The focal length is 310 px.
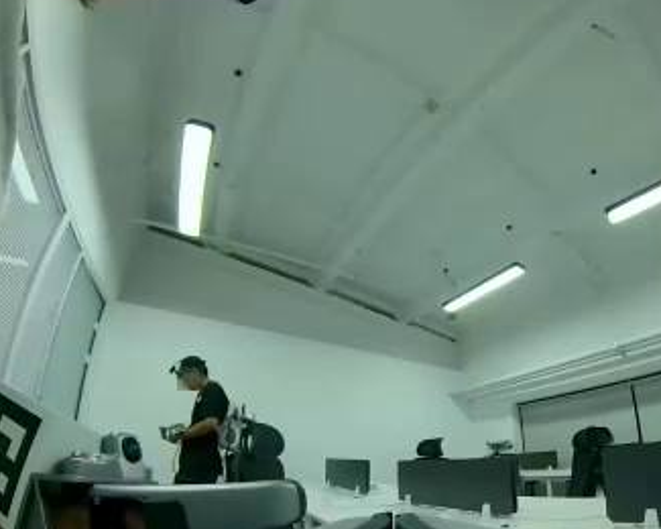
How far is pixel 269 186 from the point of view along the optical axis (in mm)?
3411

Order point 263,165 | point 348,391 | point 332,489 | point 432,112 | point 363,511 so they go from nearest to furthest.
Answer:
1. point 363,511
2. point 332,489
3. point 432,112
4. point 263,165
5. point 348,391

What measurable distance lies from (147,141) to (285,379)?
3012mm

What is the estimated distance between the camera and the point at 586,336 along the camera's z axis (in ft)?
9.801

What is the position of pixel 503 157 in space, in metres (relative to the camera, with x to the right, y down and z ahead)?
(1.518, -1.066, 2.617)

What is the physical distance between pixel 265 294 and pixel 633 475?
13.784ft

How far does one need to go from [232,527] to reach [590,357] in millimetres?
3926

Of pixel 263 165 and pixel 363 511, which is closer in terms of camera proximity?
pixel 363 511

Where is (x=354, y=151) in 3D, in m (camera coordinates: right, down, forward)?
(0.204, -1.056, 2.941)

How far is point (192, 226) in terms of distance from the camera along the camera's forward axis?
2.792m

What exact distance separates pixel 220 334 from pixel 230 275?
2.833 feet

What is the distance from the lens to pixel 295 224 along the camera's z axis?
12.672ft

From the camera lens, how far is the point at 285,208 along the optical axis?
366.1 cm

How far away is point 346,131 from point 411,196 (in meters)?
0.942

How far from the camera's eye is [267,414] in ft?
10.943

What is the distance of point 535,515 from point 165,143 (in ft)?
13.001

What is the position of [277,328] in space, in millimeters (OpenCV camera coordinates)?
(-711, 818, 4040)

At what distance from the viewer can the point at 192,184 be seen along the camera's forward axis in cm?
240.2

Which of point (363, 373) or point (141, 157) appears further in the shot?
point (363, 373)

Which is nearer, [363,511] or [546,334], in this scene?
[363,511]

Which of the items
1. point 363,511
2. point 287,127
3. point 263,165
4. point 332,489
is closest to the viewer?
point 363,511

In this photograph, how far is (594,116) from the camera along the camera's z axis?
6.620ft

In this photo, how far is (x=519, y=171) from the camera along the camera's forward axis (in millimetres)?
2669
